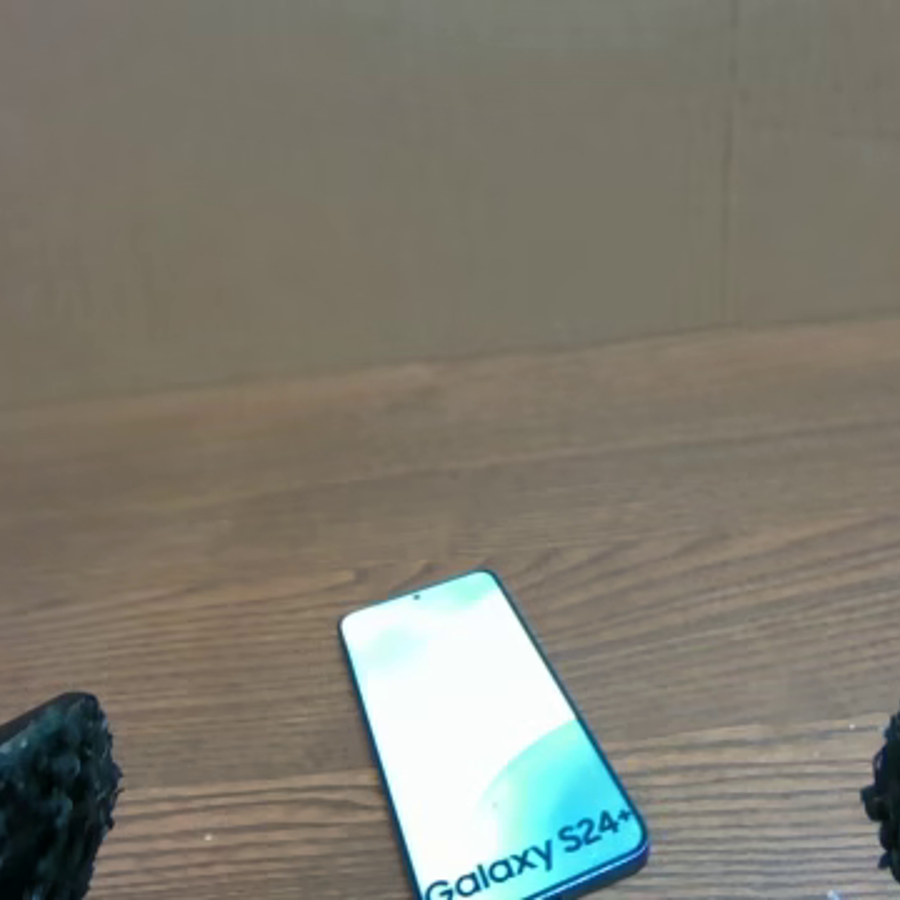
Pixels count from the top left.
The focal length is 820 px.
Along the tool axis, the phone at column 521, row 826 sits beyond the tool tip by 4.4 in.
